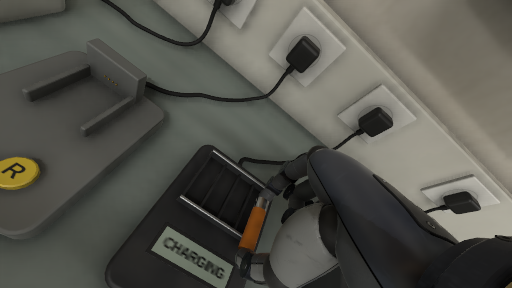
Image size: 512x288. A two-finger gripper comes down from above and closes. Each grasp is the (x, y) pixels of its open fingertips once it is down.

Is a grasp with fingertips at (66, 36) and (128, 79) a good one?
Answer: No

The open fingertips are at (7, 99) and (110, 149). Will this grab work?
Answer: No

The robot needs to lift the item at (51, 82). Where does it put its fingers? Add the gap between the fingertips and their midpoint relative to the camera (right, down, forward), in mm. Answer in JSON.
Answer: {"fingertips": [[52, 66], [129, 119]], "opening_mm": 75, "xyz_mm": [-149, -46, 182]}

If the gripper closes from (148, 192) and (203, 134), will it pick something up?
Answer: No

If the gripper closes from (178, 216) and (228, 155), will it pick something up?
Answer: Yes

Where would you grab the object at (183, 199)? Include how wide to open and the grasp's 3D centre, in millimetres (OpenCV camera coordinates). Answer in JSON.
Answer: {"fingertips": [[186, 167], [253, 212]], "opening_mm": 86, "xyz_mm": [-37, 49, 210]}

